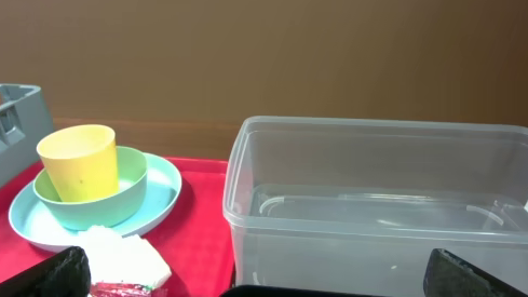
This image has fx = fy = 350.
Is 200 millimeters more than the distance from the fingertips to the bowl at (105,212)? Reply YES or NO.
NO

How far is the fingertip position from the cup at (77,151) in mm? Just the number.
318

